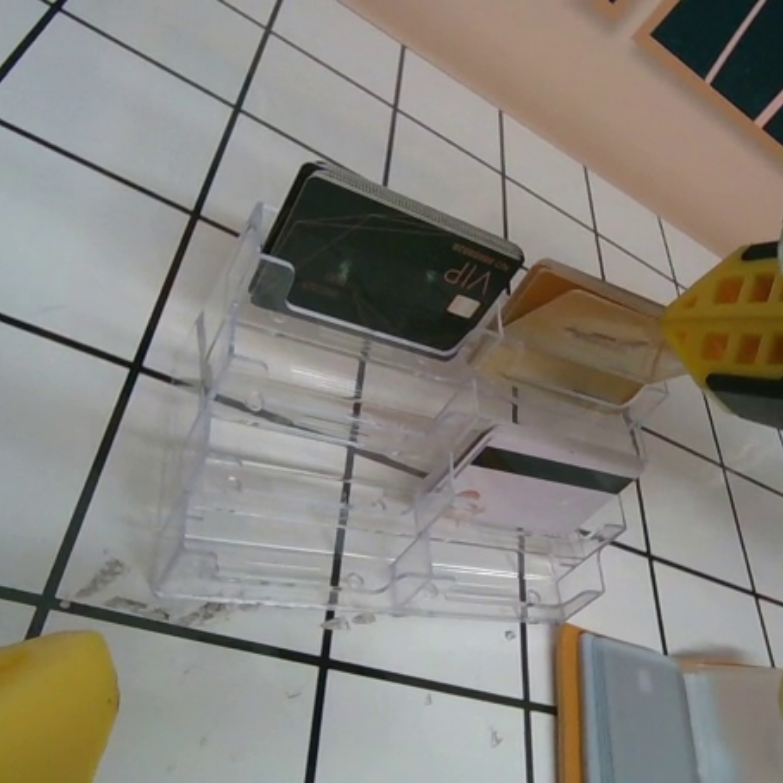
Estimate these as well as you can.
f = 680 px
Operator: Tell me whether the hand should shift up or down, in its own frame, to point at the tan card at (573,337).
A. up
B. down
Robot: B.
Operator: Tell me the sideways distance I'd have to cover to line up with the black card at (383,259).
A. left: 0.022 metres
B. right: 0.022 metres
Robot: A.
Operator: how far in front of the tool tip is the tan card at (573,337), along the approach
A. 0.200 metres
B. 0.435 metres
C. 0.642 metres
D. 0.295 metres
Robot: A.
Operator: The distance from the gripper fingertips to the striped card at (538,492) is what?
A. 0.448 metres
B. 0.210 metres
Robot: B.
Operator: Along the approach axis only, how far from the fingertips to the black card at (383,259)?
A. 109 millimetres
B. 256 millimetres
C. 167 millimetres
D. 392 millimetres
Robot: C.
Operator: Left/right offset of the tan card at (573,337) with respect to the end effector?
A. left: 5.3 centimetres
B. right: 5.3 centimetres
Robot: B.
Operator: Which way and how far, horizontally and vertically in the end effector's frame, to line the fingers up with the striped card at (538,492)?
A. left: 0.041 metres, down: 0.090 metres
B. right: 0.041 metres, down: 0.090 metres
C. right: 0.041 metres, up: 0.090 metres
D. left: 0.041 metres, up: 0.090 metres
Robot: B.
